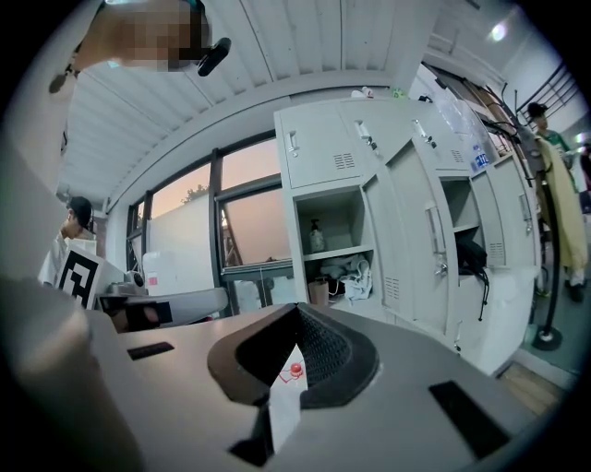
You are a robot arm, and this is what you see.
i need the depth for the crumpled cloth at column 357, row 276 Depth: 55.6 centimetres.
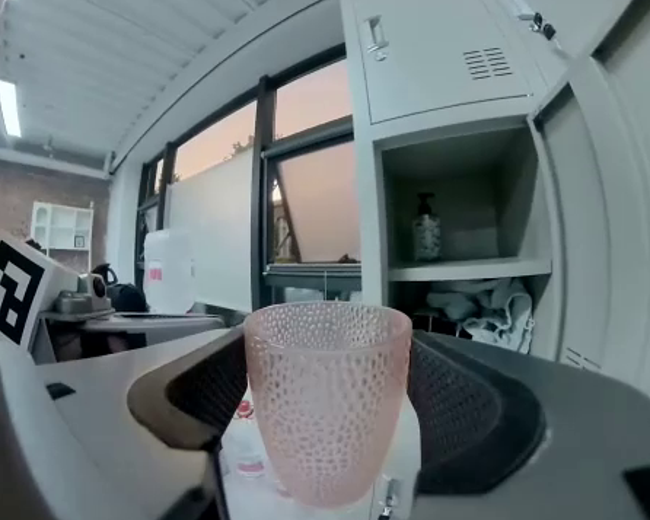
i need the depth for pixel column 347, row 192 Depth: 120.6 centimetres.
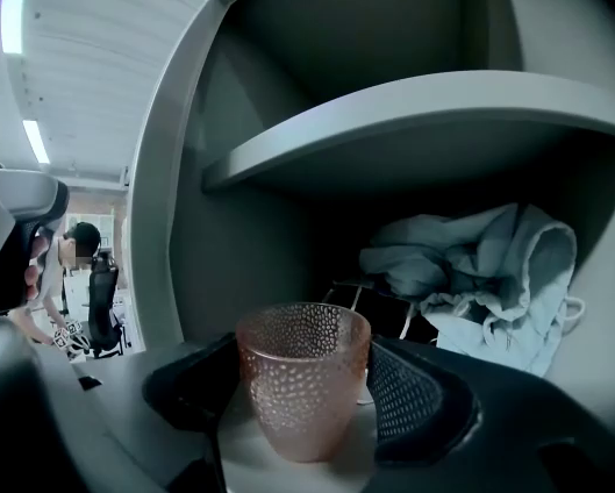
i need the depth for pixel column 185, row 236 Depth: 11.7 centimetres.
